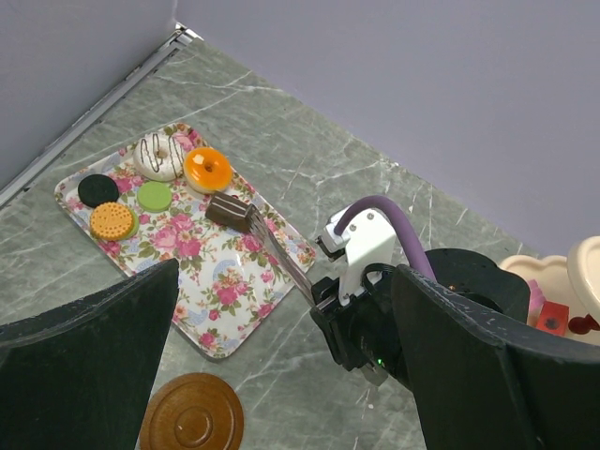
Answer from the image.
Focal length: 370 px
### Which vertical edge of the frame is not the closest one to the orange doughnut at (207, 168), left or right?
right

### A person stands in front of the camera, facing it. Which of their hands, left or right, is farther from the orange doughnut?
left

